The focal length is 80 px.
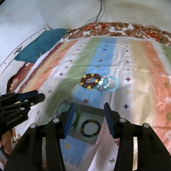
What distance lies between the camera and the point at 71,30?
2.791 ft

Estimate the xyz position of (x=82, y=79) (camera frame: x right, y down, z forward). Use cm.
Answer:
(-1.3, -2.5, 35.7)

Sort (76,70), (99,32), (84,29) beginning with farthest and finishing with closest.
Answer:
(84,29)
(99,32)
(76,70)

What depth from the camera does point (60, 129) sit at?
6.4cm

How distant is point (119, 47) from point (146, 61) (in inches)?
7.76

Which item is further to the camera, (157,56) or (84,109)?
(157,56)

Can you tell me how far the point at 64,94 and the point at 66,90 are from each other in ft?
0.056

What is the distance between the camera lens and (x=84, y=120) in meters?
0.241

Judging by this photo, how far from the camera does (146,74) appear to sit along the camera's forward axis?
27.3cm

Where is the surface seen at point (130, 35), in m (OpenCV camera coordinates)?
(0.386, -0.441, 0.520)

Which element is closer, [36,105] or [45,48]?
[36,105]

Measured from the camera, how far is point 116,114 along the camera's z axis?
0.278ft

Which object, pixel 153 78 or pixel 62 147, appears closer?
pixel 62 147

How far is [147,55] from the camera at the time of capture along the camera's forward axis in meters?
0.348

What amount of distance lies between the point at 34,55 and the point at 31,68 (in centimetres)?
14.6

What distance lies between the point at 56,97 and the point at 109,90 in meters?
0.219

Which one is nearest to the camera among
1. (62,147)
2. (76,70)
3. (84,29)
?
(62,147)

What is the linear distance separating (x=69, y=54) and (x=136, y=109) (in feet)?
1.684

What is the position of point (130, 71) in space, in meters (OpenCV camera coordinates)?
(0.191, -0.059, 0.303)

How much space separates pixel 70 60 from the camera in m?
0.482

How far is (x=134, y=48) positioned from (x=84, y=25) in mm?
720

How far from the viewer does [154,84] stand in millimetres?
236

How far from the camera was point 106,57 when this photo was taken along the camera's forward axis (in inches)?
16.01
